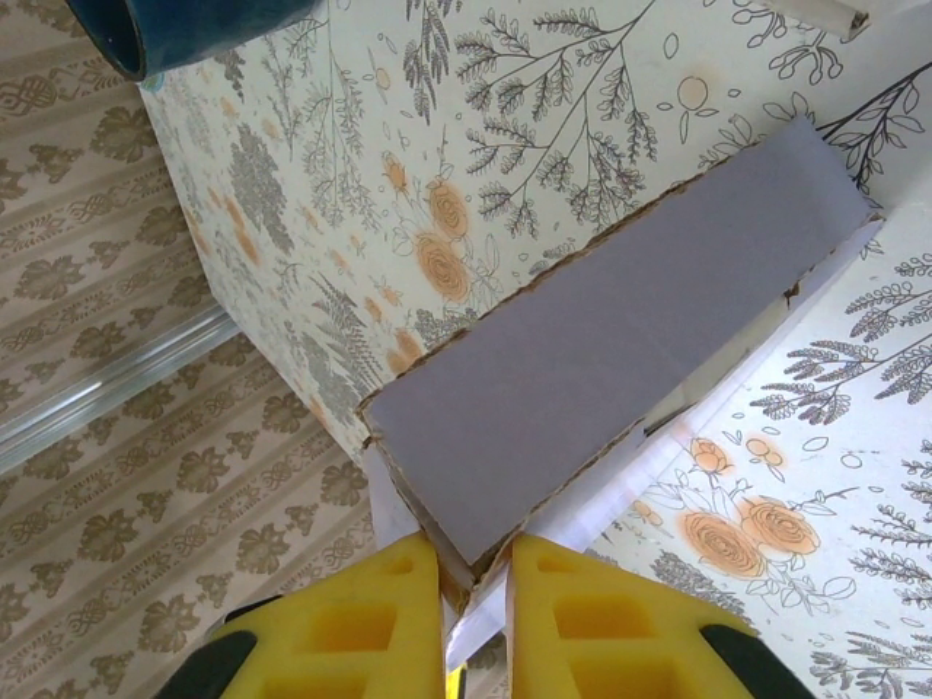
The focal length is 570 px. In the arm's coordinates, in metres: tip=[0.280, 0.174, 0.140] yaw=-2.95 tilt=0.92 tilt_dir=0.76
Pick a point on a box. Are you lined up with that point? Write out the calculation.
Box: pixel (516, 428)
Going straight down, the gripper lands at: (552, 495)
Offset right in the image ~ -0.007 m
Offset up in the image ~ 0.019 m
Image right, in the arm's axes = (cos(yaw), sin(yaw)) = (cos(-2.95), sin(-2.95)) = (-0.982, -0.190)
Image up, in the arm's axes = (-sin(yaw), cos(yaw)) = (0.190, -0.982)
Move = offset right * image right + offset up * image up = -0.007 * (-0.982, -0.190) + 0.019 * (0.190, -0.982) = (0.010, -0.017) m
Goal = tip + move = (0.280, 0.174) + (0.010, -0.017) = (0.290, 0.157) m
Distance to move = sqrt(0.010**2 + (-0.017)**2) = 0.01972 m
Lined up (within 0.02 m)? 0.01972 < 0.02, so yes
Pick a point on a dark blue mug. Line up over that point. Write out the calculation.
Dark blue mug: pixel (147, 37)
Going straight down, the gripper lands at: (552, 495)
Offset right in the image ~ -0.210 m
Offset up in the image ~ 0.013 m
Image right, in the arm's axes = (cos(yaw), sin(yaw)) = (cos(-2.95), sin(-2.95)) = (-0.982, -0.190)
Image up, in the arm's axes = (-sin(yaw), cos(yaw)) = (0.190, -0.982)
Move = offset right * image right + offset up * image up = -0.210 * (-0.982, -0.190) + 0.013 * (0.190, -0.982) = (0.209, 0.027) m
Goal = tip + move = (0.280, 0.174) + (0.209, 0.027) = (0.489, 0.201) m
Distance to move = sqrt(0.209**2 + 0.027**2) = 0.211 m
Lined up to begin with (within 0.02 m)? 0.211 >= 0.02, so no
